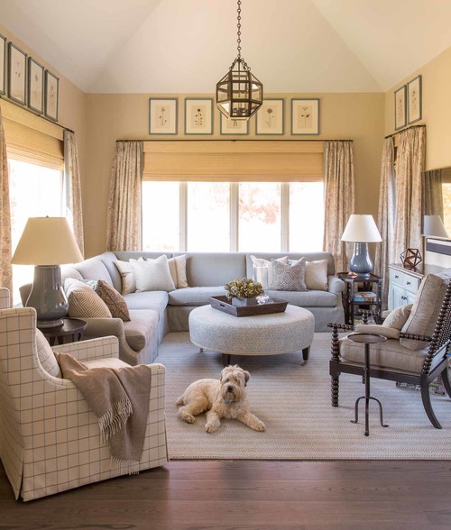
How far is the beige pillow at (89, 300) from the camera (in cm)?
413.3
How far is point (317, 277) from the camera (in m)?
6.648
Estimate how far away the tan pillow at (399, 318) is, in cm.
387.1
